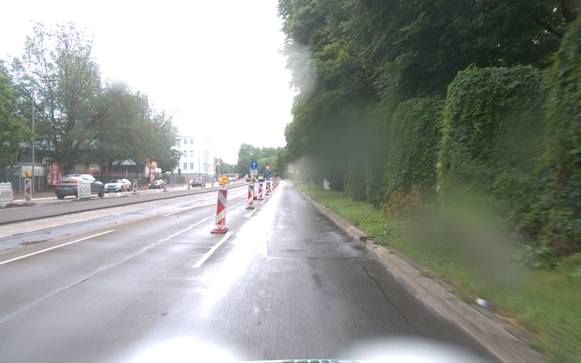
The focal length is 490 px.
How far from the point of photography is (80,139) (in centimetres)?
5498

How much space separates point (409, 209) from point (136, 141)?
176 feet

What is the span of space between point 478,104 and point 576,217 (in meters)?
6.07

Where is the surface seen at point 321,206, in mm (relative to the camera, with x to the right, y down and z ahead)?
(1446, 1469, 27144)

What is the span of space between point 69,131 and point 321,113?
4159 cm

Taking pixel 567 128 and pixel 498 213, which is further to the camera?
pixel 498 213

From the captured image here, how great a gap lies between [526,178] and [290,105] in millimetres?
37814

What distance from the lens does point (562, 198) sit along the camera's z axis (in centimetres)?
807

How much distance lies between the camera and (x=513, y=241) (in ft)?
33.3

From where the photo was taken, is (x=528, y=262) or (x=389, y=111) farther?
(x=389, y=111)

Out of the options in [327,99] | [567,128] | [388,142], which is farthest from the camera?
[327,99]

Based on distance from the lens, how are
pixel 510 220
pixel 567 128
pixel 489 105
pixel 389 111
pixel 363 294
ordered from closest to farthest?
pixel 363 294 < pixel 567 128 < pixel 510 220 < pixel 489 105 < pixel 389 111

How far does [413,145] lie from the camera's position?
58.6ft

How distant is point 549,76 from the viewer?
8.77m

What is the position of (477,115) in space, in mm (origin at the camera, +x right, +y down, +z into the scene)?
(5009, -1660, 13413)

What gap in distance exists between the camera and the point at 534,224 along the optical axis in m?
8.59

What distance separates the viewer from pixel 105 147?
59083mm

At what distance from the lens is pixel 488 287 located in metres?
5.86

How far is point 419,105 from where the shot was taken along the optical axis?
59.4ft

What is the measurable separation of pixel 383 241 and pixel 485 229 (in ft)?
7.55

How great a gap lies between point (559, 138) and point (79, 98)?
60.3 m

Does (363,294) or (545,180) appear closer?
(363,294)

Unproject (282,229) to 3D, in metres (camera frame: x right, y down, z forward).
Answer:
(-0.40, 1.54, 15.55)
